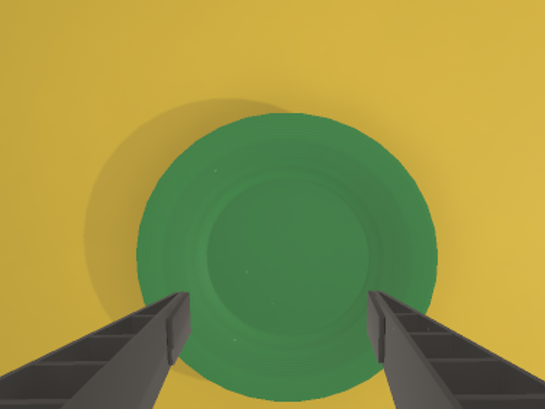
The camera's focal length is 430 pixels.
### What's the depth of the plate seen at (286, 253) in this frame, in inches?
Approximately 9.7 in.

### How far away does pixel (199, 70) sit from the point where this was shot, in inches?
Approximately 9.2 in.

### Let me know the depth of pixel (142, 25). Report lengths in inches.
Approximately 9.1 in.

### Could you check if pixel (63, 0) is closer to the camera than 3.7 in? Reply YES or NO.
NO.

